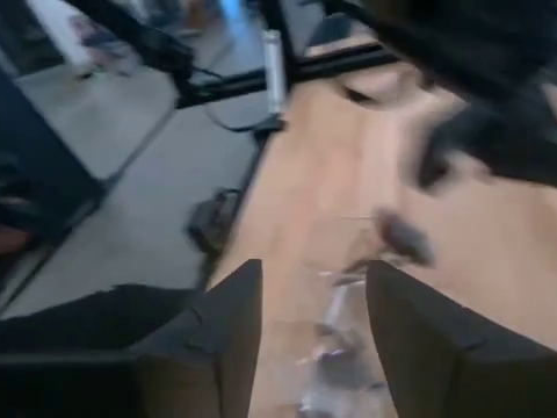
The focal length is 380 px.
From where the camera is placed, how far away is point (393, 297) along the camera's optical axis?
8.6 cm

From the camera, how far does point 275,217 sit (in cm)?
46.5

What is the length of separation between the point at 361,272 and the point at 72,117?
4.493 metres

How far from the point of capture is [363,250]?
38.1 cm

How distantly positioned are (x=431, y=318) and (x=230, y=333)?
0.038 metres

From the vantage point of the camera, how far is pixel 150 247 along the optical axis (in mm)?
1913

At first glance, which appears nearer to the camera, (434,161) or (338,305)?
(434,161)

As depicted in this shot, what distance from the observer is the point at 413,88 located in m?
0.582

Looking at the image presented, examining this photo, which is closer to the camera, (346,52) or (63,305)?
(63,305)

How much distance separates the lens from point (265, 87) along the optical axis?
30.36 inches

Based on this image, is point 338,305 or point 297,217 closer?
point 338,305

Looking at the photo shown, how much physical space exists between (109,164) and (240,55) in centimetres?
162.4

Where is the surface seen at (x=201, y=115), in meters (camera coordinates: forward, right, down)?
(2.980, -0.606, -0.734)

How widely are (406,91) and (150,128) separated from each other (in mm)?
2895

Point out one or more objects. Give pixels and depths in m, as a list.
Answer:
- container (334, 337): 0.321 m

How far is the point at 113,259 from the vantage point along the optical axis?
1953 millimetres

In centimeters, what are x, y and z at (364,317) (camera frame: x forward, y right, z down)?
(32.5, 7.5, 9.4)

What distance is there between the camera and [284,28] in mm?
675
